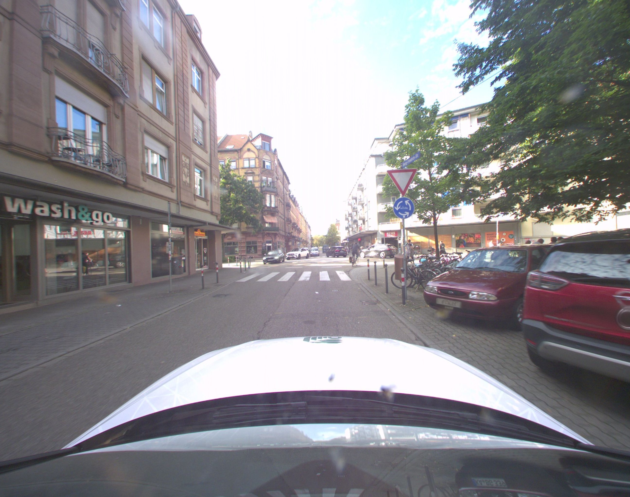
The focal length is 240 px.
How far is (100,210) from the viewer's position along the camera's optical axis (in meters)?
8.51

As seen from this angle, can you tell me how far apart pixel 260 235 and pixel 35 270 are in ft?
106

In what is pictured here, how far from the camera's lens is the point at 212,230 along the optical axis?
57.1 ft

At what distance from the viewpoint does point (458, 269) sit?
5121 millimetres

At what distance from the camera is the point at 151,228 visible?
10807mm

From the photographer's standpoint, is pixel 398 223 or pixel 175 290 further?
pixel 398 223

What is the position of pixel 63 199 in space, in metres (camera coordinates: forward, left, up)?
(6.70, 7.28, 1.34)

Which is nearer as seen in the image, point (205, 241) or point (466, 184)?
point (466, 184)

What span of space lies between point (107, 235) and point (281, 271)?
8.45 m

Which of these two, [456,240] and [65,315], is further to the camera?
[456,240]

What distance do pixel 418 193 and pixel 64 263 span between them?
1621 centimetres

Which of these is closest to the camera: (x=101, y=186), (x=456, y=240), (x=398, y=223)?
(x=101, y=186)

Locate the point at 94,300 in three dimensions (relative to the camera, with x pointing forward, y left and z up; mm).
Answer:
(7180, 6853, -1607)

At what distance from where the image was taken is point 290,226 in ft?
203

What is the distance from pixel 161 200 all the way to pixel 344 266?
12.3 meters

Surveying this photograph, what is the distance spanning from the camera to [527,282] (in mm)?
2646

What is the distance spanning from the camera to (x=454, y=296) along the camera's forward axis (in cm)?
427

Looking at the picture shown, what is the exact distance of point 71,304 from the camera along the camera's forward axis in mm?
6786

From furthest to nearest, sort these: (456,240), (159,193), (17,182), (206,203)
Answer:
(456,240) > (206,203) > (159,193) > (17,182)

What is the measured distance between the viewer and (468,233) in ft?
95.2

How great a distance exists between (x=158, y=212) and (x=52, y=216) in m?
3.51

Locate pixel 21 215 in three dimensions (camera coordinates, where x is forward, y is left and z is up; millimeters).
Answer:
(6329, 8009, 851)

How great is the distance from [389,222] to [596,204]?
85.5 ft
